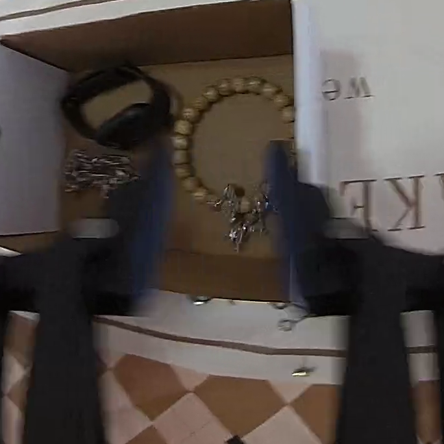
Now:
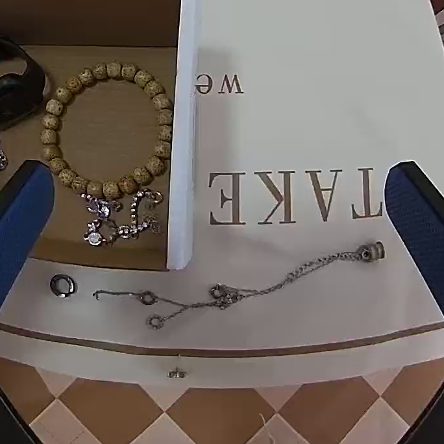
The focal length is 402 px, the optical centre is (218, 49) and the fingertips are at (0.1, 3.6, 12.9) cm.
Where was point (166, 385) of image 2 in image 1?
[292, 381]
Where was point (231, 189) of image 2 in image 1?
[362, 196]
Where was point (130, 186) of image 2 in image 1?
[263, 200]
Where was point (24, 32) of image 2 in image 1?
[144, 52]
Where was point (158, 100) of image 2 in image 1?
[286, 112]
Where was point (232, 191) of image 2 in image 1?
[363, 199]
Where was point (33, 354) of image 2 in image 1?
[171, 354]
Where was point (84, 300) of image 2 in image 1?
[220, 306]
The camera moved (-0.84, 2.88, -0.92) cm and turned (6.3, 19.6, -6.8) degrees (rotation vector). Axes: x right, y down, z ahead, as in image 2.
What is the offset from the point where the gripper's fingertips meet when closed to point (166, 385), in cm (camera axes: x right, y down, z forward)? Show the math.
Same point in image 1: (292, 381)
Lens distortion: too large to triangulate
Depth ≈ 15.6 cm
Right of the camera ≈ -2.7 cm
Down from the camera ≈ 17.9 cm
Offset = (right, down, depth) − fingertips = (-2.7, 17.9, 15.6) − (0.1, 3.6, 12.9) = (-2.8, 14.3, 2.7) cm
Is that point where the fingertips would close? no
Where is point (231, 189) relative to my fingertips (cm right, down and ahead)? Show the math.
Same point in image 1: (362, 196)
Lens distortion: too large to triangulate
Depth ≈ 20.2 cm
Right of the camera ≈ 0.7 cm
Down from the camera ≈ 7.3 cm
Offset = (right, down, depth) − fingertips = (0.7, 7.3, 20.2) − (0.1, 3.6, 12.9) = (0.6, 3.7, 7.3) cm
Is that point where the fingertips would close? no
